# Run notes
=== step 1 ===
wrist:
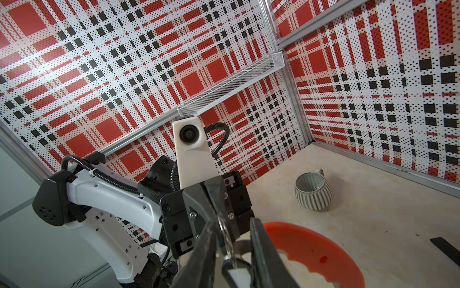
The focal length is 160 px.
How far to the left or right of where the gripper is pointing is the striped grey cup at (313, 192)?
9.0 inches right.
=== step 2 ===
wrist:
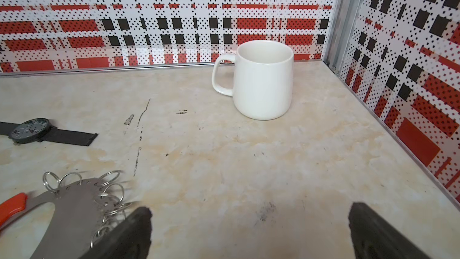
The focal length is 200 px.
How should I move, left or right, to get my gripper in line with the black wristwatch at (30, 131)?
Left.
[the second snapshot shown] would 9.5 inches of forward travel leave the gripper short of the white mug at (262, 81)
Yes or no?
No.
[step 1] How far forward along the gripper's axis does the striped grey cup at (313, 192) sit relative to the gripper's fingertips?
10.8 inches.
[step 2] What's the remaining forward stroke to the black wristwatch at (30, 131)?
6.7 inches.
